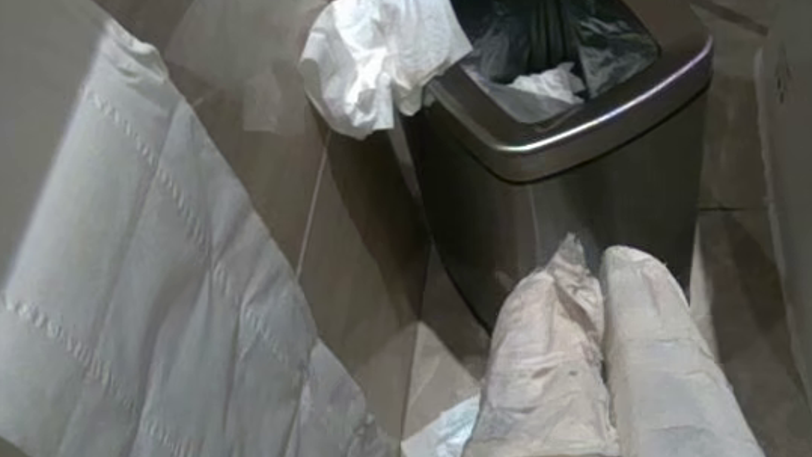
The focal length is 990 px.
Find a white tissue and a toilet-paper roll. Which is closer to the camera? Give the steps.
White tissue: pixel (386, 42), depth ~ 63.8 cm
Toilet-paper roll: pixel (18, 279), depth ~ 19.0 cm
Compare the depths: 19.0 < 63.8
Answer: toilet-paper roll
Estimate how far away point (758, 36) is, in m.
1.028
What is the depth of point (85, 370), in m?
0.206
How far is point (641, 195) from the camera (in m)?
0.671
